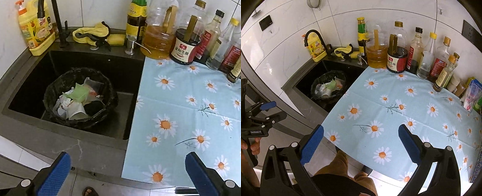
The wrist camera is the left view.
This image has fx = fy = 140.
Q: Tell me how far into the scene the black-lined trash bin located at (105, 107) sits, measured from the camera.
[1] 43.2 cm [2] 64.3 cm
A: 1
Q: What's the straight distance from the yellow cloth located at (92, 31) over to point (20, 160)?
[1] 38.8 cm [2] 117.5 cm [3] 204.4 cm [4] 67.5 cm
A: 4
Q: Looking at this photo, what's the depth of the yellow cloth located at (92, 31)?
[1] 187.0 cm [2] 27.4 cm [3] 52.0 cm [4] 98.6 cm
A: 3
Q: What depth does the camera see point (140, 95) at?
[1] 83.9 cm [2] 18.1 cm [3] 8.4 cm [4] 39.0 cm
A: 4
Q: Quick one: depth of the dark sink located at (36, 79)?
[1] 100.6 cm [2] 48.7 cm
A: 2
